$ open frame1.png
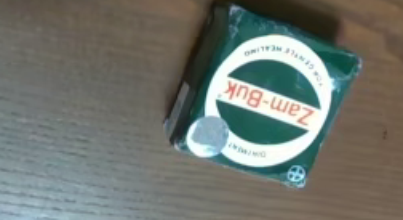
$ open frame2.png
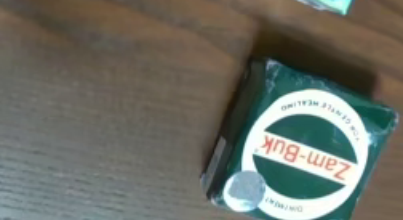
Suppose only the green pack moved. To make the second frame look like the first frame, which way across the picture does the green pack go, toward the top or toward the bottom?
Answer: toward the top
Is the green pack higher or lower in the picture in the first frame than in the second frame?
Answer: higher
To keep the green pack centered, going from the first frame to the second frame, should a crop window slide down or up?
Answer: down
